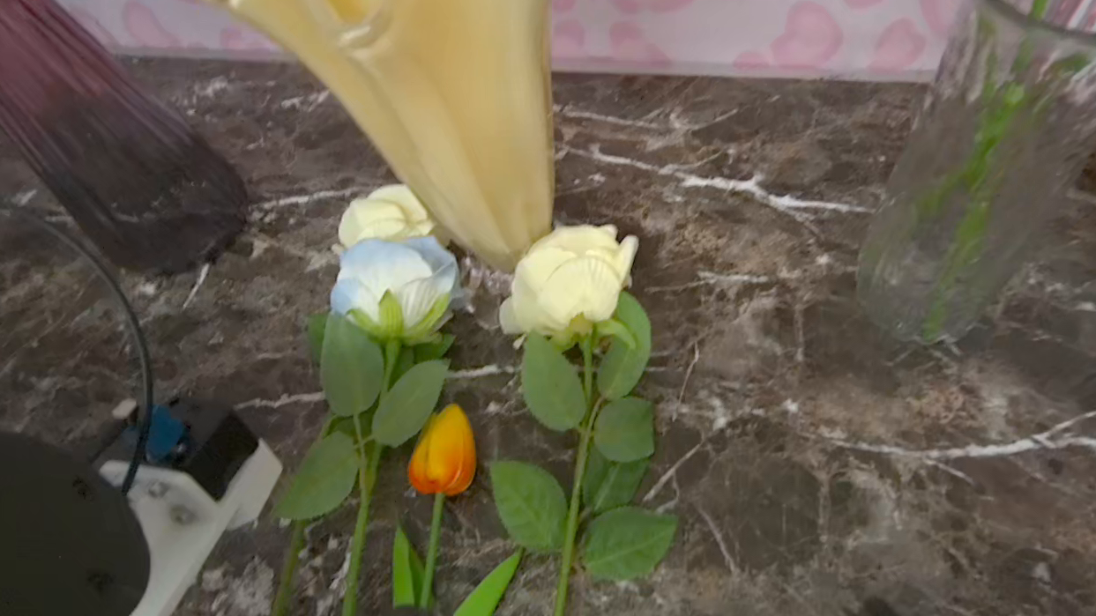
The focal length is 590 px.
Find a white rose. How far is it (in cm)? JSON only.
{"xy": [575, 267], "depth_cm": 34.9}
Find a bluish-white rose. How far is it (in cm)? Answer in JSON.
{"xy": [398, 282], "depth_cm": 34.6}
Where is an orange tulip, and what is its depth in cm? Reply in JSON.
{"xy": [445, 455], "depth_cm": 31.9}
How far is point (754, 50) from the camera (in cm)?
54.4
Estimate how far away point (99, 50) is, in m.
0.362
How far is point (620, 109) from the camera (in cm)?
50.8
